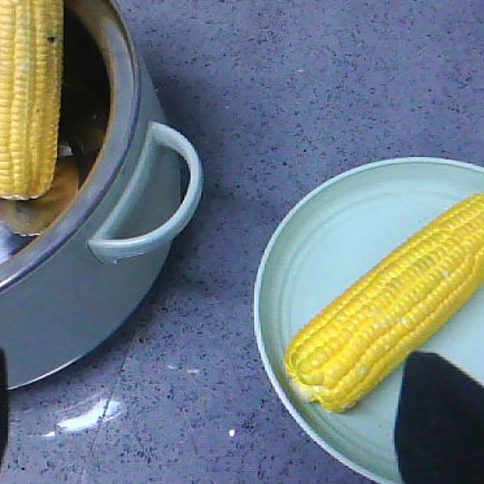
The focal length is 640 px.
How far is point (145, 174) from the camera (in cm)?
31.6
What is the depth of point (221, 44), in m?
0.501
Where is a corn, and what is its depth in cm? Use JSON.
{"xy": [400, 302], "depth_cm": 34.0}
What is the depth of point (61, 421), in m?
0.387
